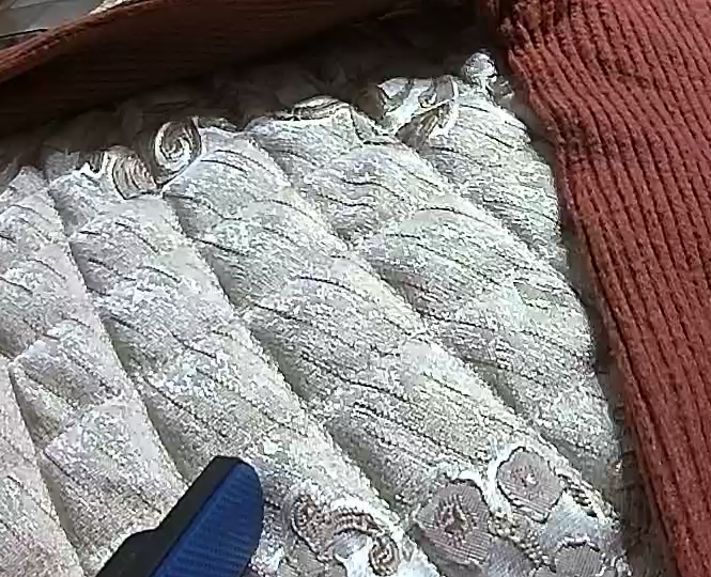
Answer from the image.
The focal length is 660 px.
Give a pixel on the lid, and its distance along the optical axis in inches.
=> lid not found
